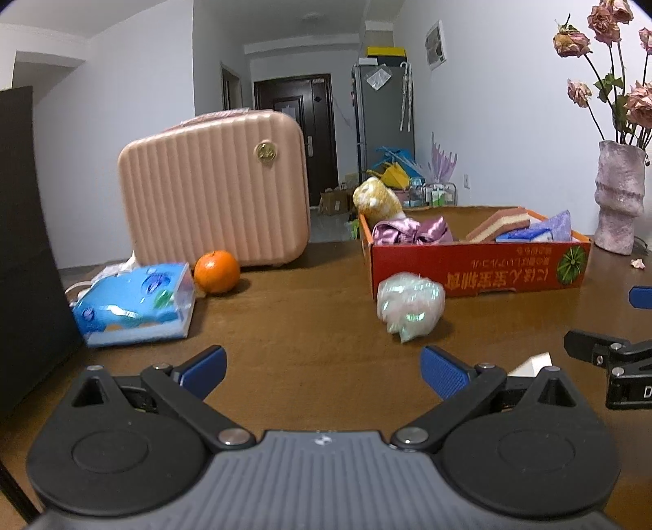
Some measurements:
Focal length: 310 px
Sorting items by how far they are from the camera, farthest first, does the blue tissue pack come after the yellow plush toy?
yes
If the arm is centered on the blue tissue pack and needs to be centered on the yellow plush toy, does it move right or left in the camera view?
right
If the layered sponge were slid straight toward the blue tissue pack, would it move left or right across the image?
left
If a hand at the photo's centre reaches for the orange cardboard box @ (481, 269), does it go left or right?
right
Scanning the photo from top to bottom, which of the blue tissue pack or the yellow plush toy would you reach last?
the blue tissue pack
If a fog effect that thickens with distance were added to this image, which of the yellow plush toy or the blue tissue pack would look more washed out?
the yellow plush toy
